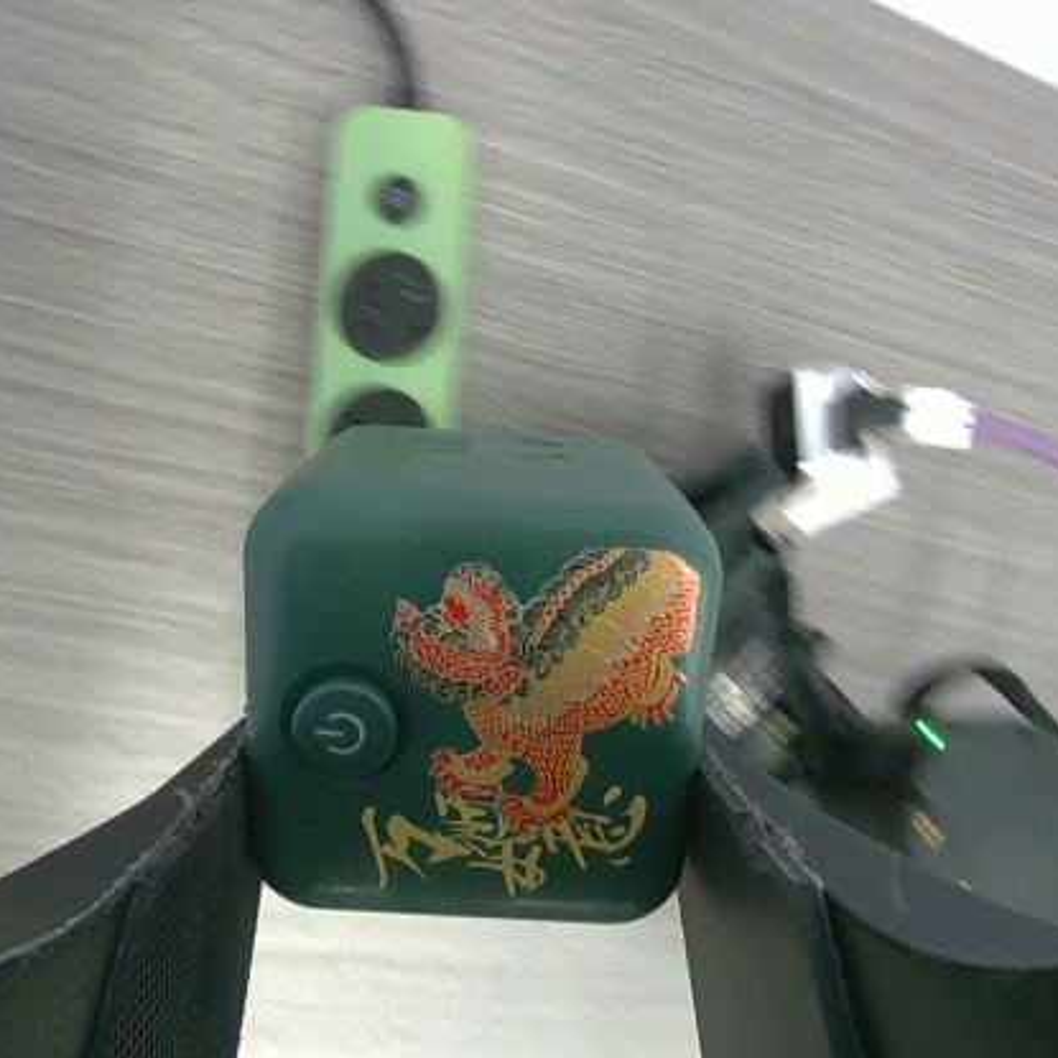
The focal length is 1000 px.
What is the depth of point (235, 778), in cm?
12.0
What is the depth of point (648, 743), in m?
0.122
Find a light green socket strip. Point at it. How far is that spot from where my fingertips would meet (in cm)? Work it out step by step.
Where the fingertips would meet: at (482, 740), depth ≈ 14.9 cm
Light green socket strip: at (381, 141), depth ≈ 34.8 cm
Forward = object depth − fingertip depth = 34.8 − 14.9 = 19.9 cm
Right of the fingertips ≈ -4.0 cm
Down from the fingertips ≈ -18.5 cm
Straight-line distance = √(forward² + right² + down²) = √(19.9² + (-4.0)² + (-18.5)²) = 27.5 cm
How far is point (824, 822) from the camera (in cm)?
10.4
